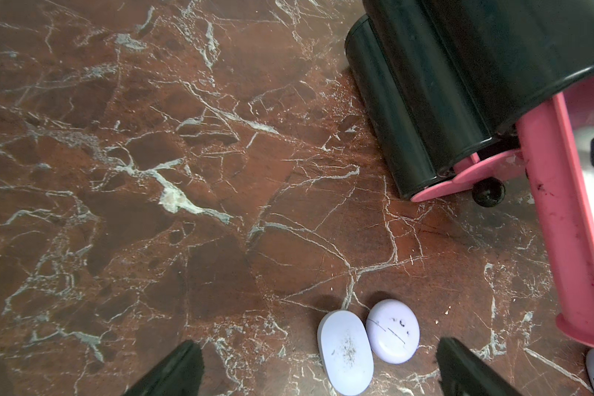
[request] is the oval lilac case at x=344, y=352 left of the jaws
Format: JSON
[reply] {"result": false}
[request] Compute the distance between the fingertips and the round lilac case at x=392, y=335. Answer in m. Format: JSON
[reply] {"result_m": 0.147}
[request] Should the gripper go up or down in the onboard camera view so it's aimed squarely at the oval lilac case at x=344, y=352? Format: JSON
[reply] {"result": "down"}
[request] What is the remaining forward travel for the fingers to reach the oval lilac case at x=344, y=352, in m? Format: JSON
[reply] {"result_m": 0.066}
